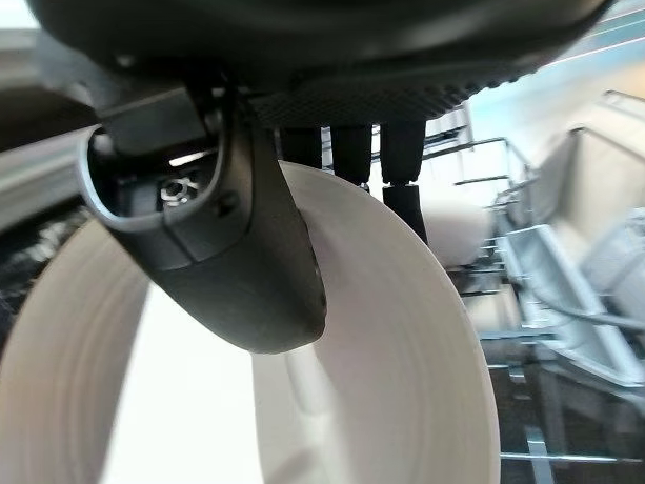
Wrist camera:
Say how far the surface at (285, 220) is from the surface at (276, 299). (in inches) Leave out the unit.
0.7

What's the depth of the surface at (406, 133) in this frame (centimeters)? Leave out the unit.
11.2

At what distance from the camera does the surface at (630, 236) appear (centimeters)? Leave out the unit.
26.6

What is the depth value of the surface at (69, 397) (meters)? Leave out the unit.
0.130

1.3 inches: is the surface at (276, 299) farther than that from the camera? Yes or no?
Yes.

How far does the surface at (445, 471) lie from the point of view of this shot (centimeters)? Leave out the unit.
11.1

